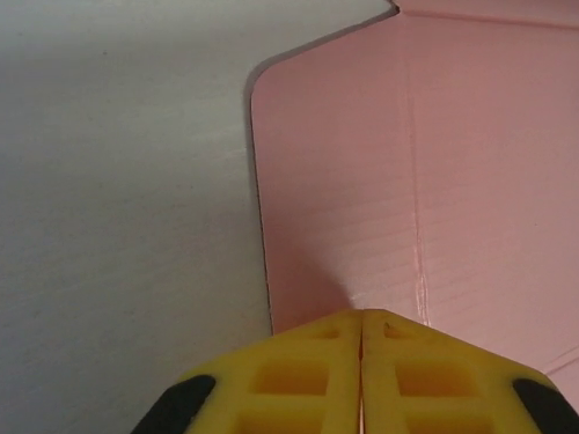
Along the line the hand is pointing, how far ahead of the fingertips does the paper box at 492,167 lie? 3.2 centimeters
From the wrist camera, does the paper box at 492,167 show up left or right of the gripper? right
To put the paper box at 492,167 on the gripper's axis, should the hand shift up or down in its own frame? up
